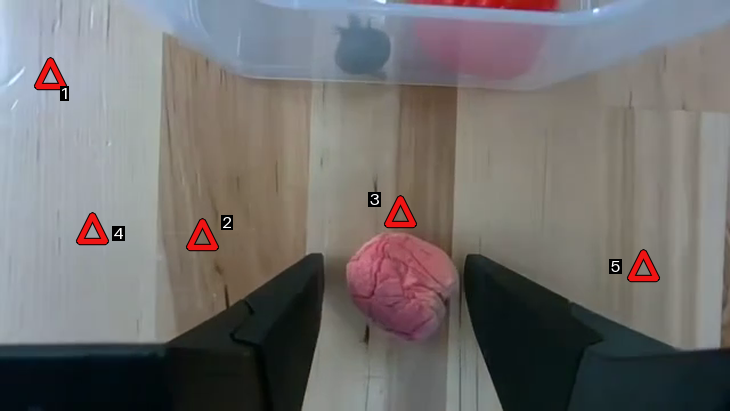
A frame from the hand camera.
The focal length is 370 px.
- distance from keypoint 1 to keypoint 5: 18.6 cm
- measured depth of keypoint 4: 10.6 cm
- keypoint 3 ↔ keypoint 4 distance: 9.0 cm
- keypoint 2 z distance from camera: 10.8 cm
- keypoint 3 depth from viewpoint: 11.0 cm
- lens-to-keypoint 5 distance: 11.4 cm
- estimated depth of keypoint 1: 10.5 cm
